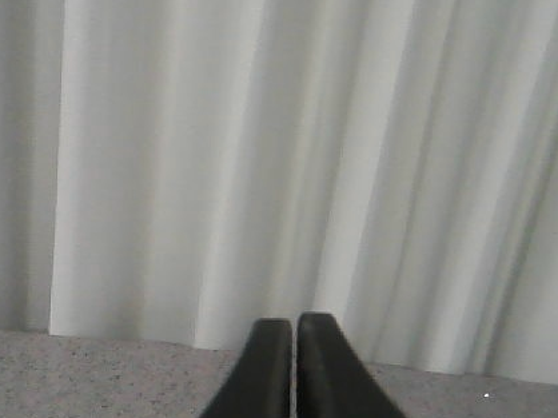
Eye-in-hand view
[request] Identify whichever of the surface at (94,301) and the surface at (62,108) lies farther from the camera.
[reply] The surface at (94,301) is the more distant one.
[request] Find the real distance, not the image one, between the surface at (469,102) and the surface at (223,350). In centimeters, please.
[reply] Close to 35.3 centimetres.
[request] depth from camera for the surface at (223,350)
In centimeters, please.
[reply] 69.7 centimetres, roughly.
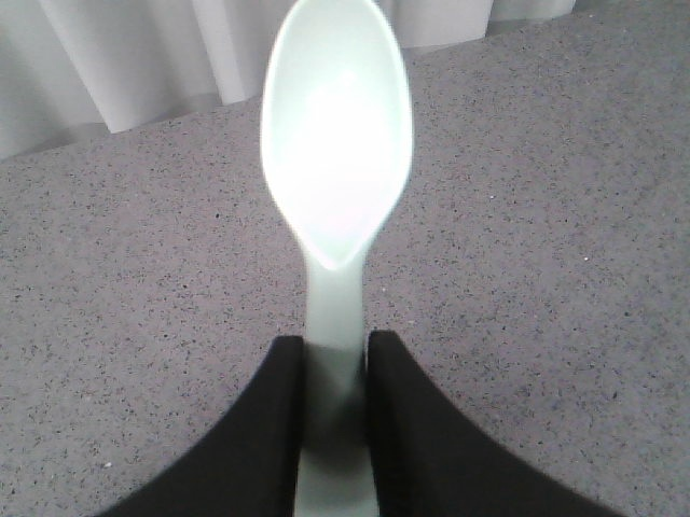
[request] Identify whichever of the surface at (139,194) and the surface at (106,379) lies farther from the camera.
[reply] The surface at (139,194) is the more distant one.
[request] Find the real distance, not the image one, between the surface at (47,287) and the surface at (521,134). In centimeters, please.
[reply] Close to 46.8 centimetres.
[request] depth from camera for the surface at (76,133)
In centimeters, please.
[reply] 58.0 centimetres, roughly.
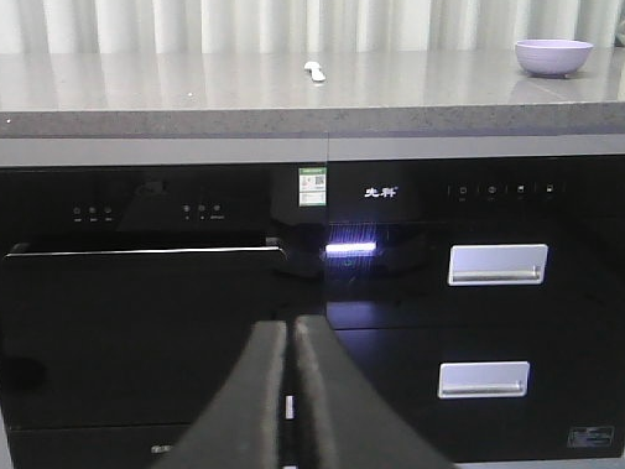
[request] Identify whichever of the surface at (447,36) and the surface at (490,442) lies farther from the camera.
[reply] The surface at (447,36) is the more distant one.
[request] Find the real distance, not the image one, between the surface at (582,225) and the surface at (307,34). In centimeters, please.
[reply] Close to 81.0 centimetres.
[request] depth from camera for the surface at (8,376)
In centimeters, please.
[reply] 108.1 centimetres, roughly.
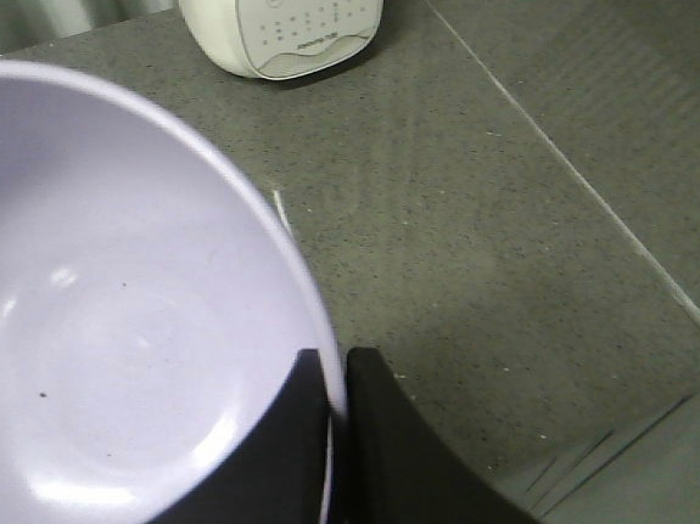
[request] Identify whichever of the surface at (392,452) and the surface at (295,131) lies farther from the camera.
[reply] The surface at (295,131) is the more distant one.
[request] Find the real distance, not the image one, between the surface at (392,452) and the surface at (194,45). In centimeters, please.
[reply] Close to 75.3 centimetres.
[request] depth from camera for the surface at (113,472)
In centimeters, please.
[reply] 16.5 centimetres, roughly.
